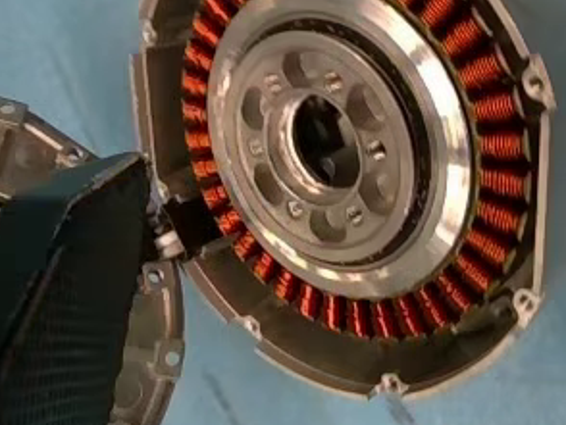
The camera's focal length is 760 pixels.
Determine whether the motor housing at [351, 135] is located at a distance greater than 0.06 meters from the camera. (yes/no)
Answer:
Yes.
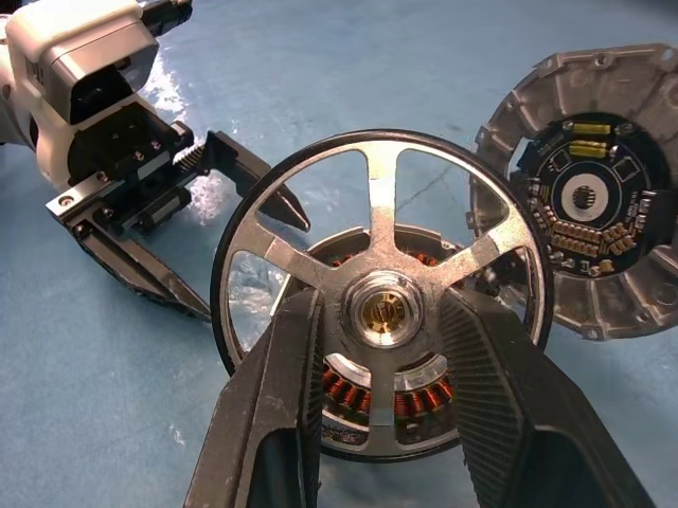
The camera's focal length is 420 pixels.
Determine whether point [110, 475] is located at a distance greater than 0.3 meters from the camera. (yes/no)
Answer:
No.
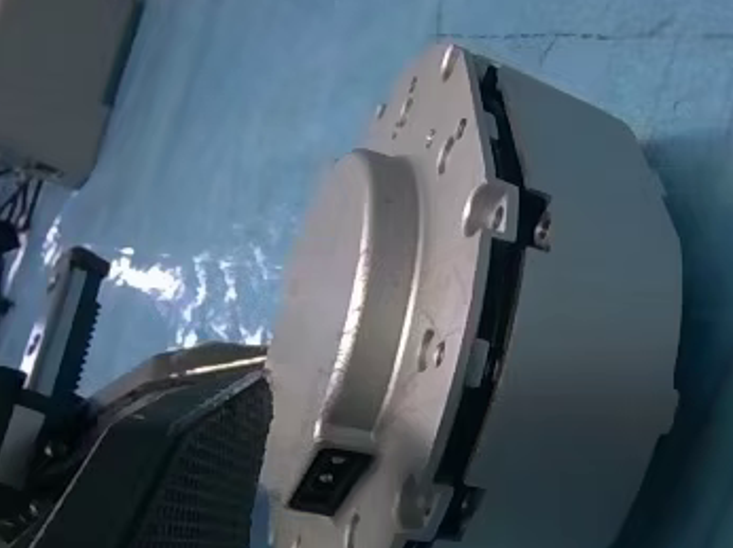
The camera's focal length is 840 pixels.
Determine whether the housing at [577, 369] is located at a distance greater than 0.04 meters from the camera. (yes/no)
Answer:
Yes.
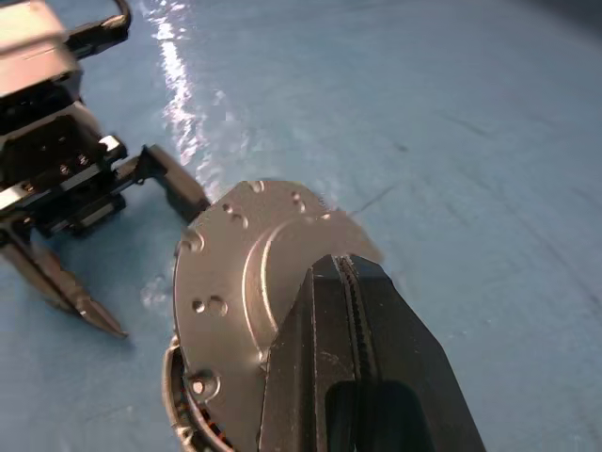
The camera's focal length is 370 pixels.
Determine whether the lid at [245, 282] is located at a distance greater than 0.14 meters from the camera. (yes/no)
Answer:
No.
